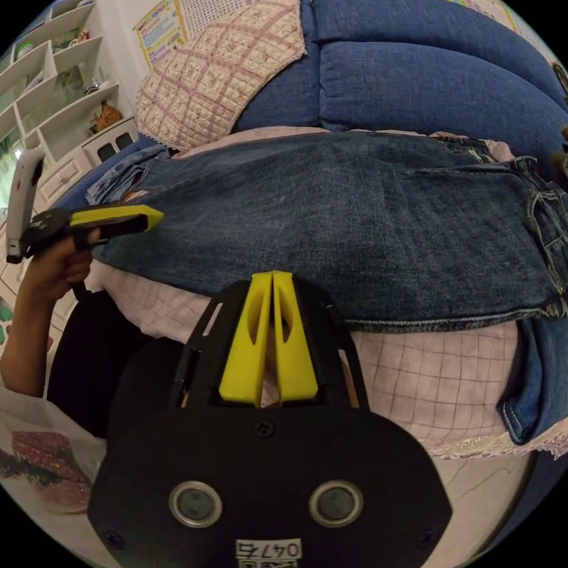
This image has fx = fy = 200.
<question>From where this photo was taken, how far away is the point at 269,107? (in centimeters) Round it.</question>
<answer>Around 66 centimeters.</answer>
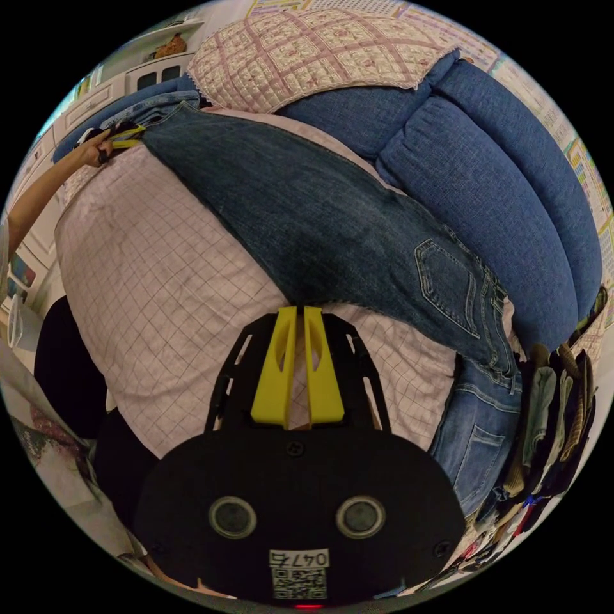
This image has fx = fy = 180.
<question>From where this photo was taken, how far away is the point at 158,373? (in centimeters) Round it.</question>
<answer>Around 18 centimeters.</answer>
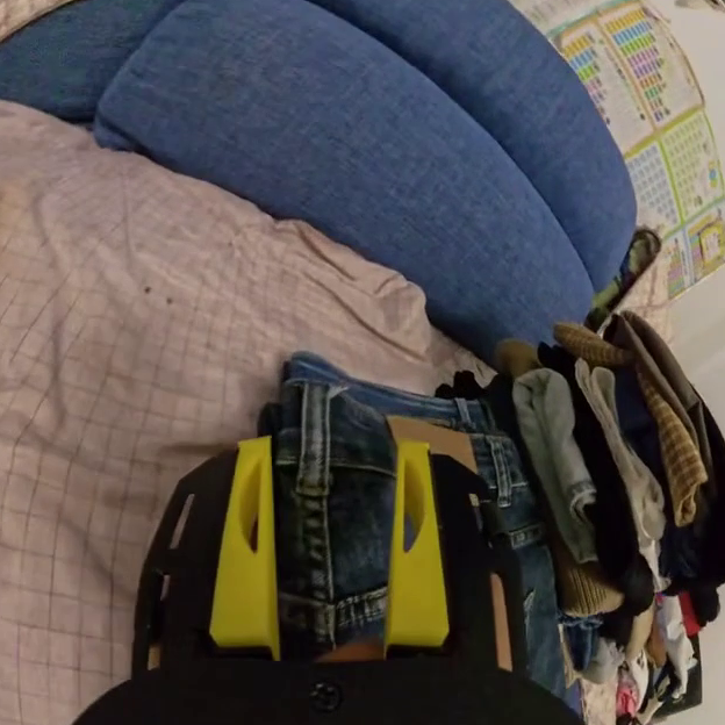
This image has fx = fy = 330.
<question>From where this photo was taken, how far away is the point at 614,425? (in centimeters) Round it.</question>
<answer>Around 28 centimeters.</answer>
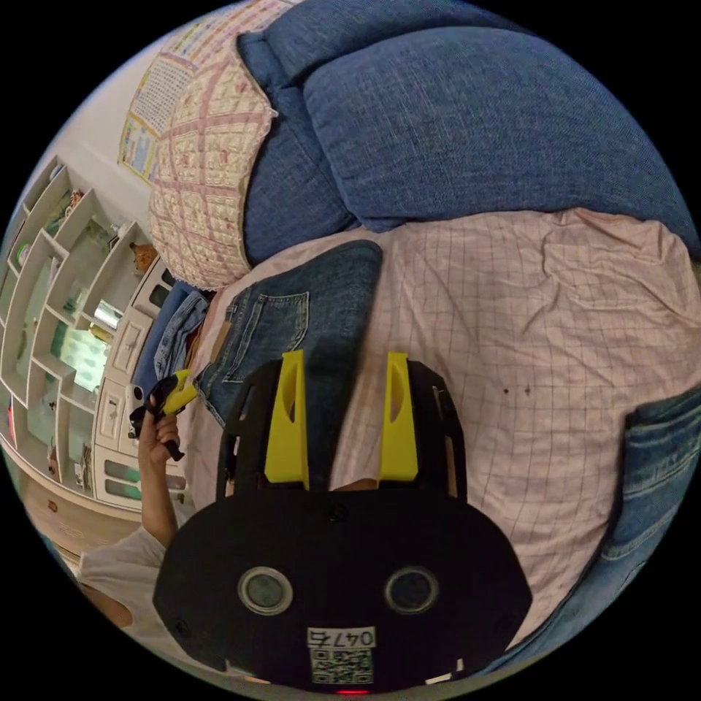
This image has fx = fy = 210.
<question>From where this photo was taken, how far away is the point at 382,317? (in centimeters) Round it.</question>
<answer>Around 33 centimeters.</answer>
